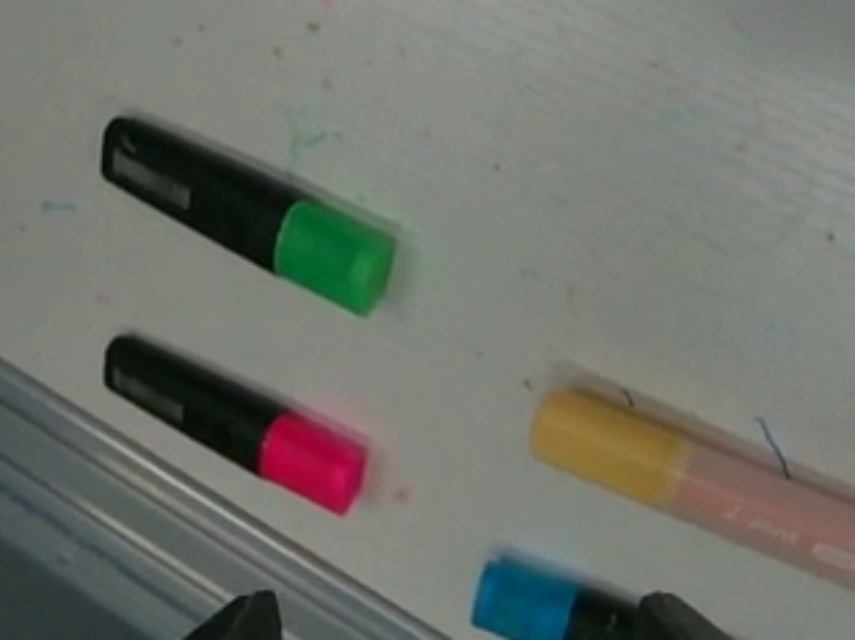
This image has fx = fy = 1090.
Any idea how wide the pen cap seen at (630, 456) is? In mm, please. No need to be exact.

21mm.

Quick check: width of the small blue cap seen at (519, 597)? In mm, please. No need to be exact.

32mm.

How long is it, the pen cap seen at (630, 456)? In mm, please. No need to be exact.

44mm.

